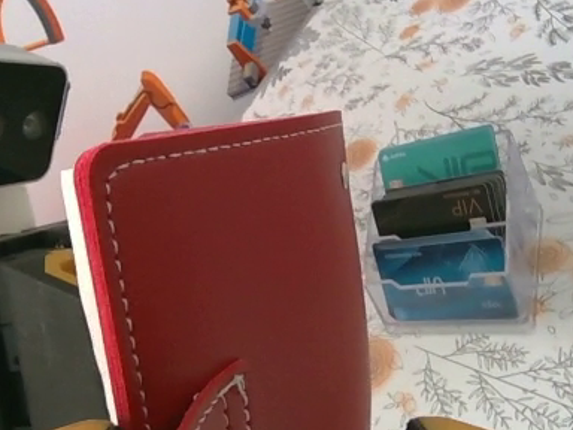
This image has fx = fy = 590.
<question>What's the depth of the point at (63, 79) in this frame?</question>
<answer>20.0 centimeters.</answer>
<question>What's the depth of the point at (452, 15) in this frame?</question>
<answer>61.1 centimeters.</answer>
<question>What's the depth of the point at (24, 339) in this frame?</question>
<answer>17.0 centimeters.</answer>
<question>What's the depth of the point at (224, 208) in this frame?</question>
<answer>10.4 centimeters.</answer>
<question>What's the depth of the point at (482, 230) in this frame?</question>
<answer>38.0 centimeters.</answer>
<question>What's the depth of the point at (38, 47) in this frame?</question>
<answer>67.0 centimeters.</answer>
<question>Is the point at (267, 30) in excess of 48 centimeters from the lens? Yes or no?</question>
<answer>Yes.</answer>
